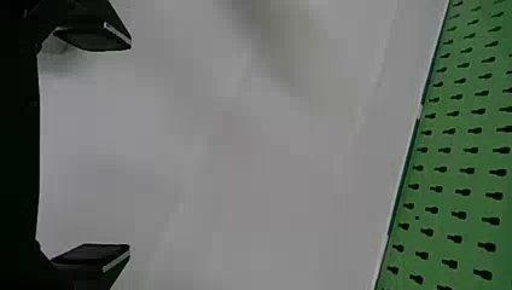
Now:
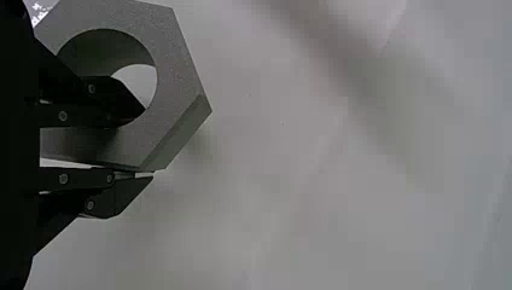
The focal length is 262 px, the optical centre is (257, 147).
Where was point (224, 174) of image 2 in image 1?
[159, 101]
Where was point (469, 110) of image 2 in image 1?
[344, 51]
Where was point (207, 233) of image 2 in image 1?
[151, 146]
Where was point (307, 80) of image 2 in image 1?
[220, 25]
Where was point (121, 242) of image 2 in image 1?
[82, 156]
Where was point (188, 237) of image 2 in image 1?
[137, 150]
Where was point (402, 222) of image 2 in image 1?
[297, 134]
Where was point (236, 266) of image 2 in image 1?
[177, 169]
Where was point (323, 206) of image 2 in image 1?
[238, 123]
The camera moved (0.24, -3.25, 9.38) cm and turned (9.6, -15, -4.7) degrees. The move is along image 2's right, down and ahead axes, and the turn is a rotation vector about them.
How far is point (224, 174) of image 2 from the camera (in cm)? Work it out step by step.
Same point in image 1: (159, 101)
Lens distortion: small
With the camera's turn undone = (159, 101) rotated by (-9.6, 15, 4.7) degrees = (235, 142)
Shift in y = 142 - 174 = -32 px
Pixels from centre = 142 - 147 = -5 px
Depth = (focal length * move down - pixels from centre * move ahead) / shift = (262 * (-3.25) - (-5) * 9.38) / (-32) = (-851.5 - (-46.9)) / (-32) = -804.6 / (-32) = 25.1 cm
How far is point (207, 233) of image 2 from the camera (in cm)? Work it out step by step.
Same point in image 1: (151, 146)
Lens distortion: small
With the camera's turn undone = (151, 146) rotated by (-9.6, 15, 4.7) degrees = (223, 184)
Shift in y = 184 - 233 = -49 px
Pixels from centre = 184 - 147 = 37 px
Depth = (focal length * move down - pixels from centre * move ahead) / shift = (262 * (-3.25) - 37 * 9.38) / (-49) = (-851.5 - 347.06) / (-49) = -1198.56 / (-49) = 24.5 cm
